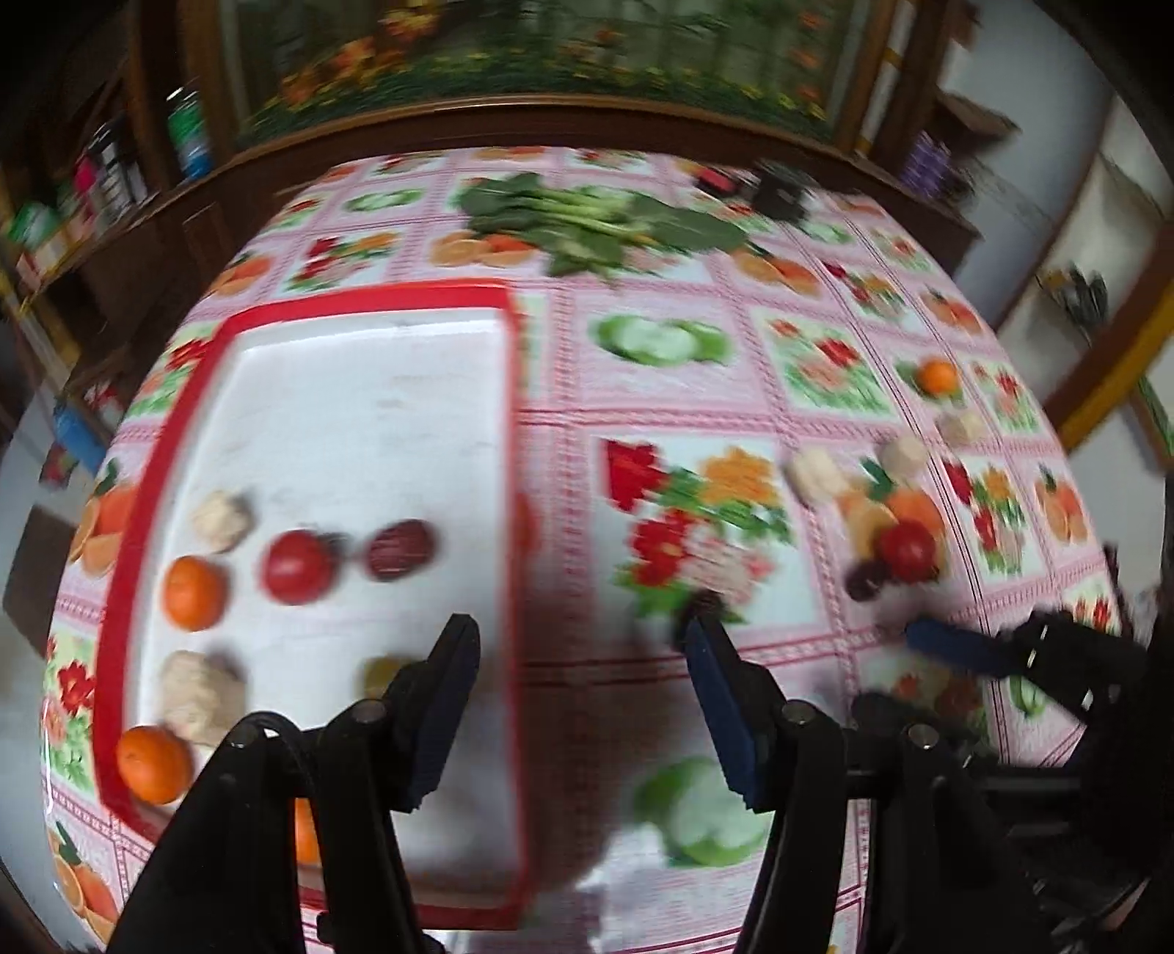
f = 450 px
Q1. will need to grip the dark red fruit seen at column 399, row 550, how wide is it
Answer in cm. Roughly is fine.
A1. The dark red fruit seen at column 399, row 550: about 2cm.

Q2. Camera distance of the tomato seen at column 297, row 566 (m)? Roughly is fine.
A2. I'd say 0.15m.

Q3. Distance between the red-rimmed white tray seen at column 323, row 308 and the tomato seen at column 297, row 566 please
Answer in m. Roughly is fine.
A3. It comes to 0.17m.

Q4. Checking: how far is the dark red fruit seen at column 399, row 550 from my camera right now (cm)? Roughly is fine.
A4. It's roughly 16cm from the lens.

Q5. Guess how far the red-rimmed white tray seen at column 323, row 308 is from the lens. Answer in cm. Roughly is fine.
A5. Approximately 23cm.

